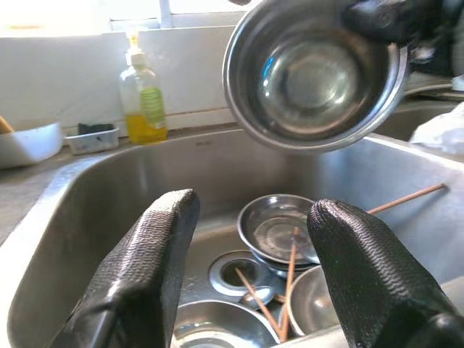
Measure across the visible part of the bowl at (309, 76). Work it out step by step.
Physical size: about 13.8 cm
Edges: (222, 76), (406, 76)
Size in the image = 406 - 222 = 184 px
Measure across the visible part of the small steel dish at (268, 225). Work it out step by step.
Physical size: about 9.9 cm
Edges: (239, 217), (293, 232)
Size in the image = sqrt((293 - 239)^2 + (232 - 217)^2) = 56 px
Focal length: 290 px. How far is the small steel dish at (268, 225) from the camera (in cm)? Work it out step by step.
Depth = focal length * physical size / size in the image = 290 * 9.9 / 56 = 51.3 cm
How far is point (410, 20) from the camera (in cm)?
19.4
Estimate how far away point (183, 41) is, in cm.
55.9
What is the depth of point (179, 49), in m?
0.561
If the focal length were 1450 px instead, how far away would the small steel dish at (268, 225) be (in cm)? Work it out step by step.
Depth = focal length * physical size / size in the image = 1450 * 9.9 / 56 = 256.3 cm
